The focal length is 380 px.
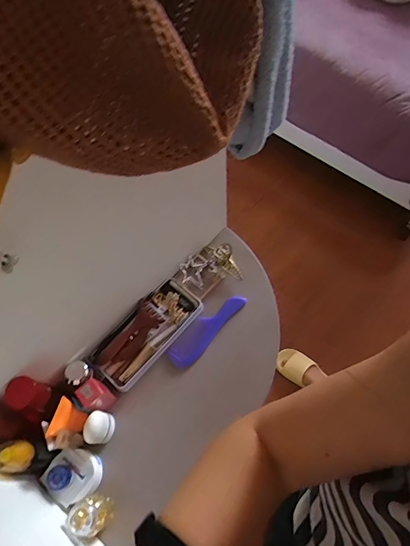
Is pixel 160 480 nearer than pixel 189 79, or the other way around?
pixel 189 79

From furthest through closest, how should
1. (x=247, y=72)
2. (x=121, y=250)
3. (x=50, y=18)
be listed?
(x=121, y=250) → (x=247, y=72) → (x=50, y=18)

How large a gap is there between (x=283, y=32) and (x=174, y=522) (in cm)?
41.9

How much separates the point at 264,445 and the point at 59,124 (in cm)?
30.2

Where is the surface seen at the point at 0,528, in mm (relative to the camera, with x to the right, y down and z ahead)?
(-244, 305, 449)

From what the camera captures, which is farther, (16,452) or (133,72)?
(16,452)

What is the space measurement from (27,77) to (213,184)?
545 mm

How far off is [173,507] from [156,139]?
0.291 metres

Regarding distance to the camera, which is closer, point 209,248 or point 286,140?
point 209,248

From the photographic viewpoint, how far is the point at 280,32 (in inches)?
12.34

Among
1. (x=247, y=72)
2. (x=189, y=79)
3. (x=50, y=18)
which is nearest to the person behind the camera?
(x=50, y=18)

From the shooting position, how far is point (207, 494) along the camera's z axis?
32.2 cm

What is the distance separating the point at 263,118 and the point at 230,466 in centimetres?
33.4

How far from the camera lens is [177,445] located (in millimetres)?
698

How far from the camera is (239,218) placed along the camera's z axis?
2.094m

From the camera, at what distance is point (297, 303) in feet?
7.410

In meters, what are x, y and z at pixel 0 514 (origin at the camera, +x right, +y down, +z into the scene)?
(-0.255, 0.301, 0.469)

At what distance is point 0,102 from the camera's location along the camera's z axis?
199mm

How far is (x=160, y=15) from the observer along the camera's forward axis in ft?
0.637

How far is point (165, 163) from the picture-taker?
243 millimetres

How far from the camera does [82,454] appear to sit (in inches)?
24.57

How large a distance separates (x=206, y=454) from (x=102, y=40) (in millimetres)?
324

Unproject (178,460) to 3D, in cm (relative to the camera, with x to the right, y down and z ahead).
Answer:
(-4.8, 34.5, 69.0)
